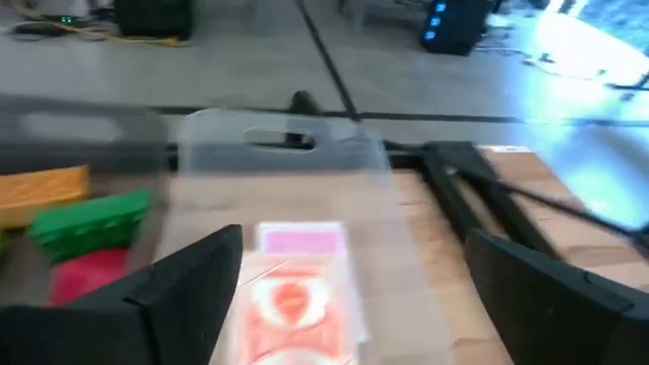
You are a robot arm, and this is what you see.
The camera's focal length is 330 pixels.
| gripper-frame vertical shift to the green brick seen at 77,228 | 4.2cm down. |
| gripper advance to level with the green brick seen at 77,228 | 8.5cm. |
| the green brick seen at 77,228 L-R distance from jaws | 16.6cm left. |
